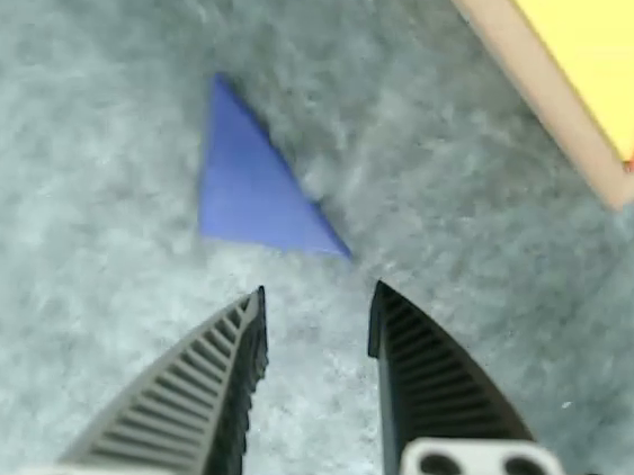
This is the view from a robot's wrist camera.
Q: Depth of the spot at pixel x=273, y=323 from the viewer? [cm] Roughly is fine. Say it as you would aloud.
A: Twenty centimetres.
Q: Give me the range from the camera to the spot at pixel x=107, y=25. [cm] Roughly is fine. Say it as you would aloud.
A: Fourteen centimetres.
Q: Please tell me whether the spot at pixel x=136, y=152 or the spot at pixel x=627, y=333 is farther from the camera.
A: The spot at pixel x=627, y=333.
